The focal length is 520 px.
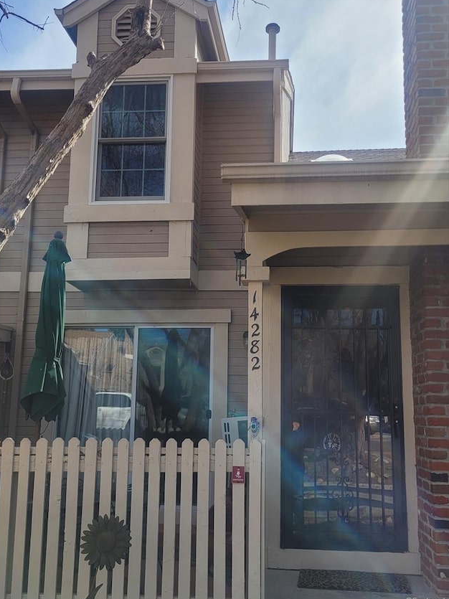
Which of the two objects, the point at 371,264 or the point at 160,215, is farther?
the point at 160,215

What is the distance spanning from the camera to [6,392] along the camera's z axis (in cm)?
596

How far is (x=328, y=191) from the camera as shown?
136 inches

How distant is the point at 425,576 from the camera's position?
3965mm

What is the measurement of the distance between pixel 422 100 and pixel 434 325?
5.90 feet

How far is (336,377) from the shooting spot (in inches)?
181

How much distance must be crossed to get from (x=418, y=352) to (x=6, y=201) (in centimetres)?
327

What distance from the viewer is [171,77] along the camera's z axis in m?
6.01

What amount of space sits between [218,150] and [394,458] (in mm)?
3913

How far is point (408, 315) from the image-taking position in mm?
4506

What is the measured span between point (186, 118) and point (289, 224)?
2.68 meters

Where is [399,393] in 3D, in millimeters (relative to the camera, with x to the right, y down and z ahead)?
(1483, 798, 4437)

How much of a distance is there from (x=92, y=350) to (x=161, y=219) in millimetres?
1683

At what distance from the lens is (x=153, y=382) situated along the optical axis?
230 inches

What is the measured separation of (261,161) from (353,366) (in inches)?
107

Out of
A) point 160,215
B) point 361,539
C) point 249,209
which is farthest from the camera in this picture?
point 160,215

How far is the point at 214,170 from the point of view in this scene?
6.16 metres

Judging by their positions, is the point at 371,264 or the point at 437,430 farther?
the point at 371,264

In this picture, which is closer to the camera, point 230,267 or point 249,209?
point 249,209

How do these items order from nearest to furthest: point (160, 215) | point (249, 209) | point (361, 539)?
1. point (249, 209)
2. point (361, 539)
3. point (160, 215)

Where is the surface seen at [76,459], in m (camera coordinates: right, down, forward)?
(-0.99, 1.07, 3.50)

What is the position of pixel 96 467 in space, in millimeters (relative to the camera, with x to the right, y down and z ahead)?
(-861, 1129, 3504)

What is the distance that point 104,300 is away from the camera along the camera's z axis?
5.96m
